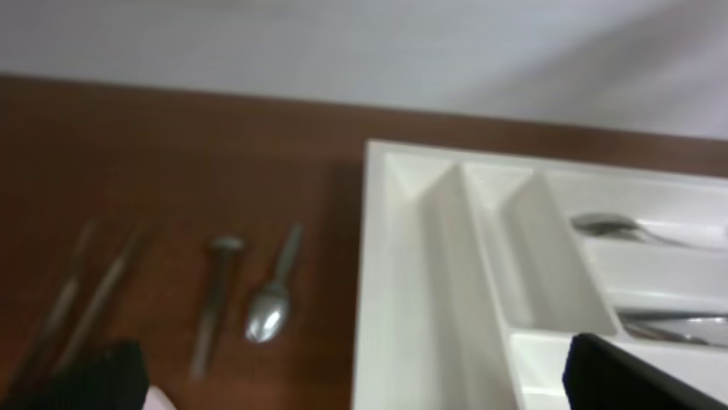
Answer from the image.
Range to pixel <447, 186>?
45 cm
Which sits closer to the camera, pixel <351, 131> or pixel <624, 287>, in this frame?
pixel <624, 287>
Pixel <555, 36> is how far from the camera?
58 cm
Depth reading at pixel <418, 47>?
59 cm
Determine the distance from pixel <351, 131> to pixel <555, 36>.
29 cm
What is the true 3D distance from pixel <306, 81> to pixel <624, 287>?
45 cm
